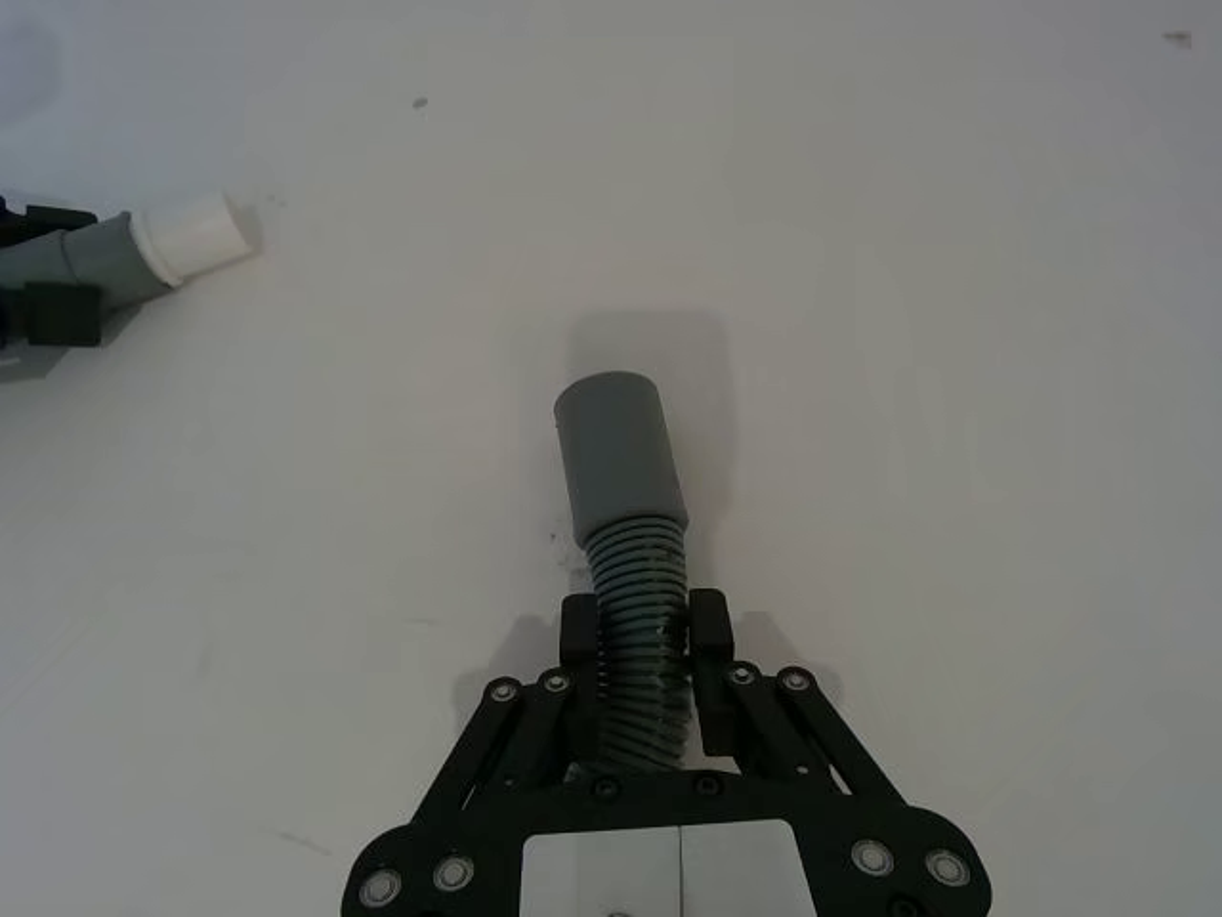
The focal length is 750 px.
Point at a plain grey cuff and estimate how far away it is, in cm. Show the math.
Position in the image: (615, 453)
Endpoints: (563, 464), (669, 446)
Size in the image = sqrt((669 - 563)^2 + (464 - 446)^2) = 108 px
Real size ≈ 2.5 cm
Depth = focal length * real size / size in the image = 750 * 2.5 / 108 = 17.4 cm
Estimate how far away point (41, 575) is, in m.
0.197
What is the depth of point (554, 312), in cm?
21.8
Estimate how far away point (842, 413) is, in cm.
19.6
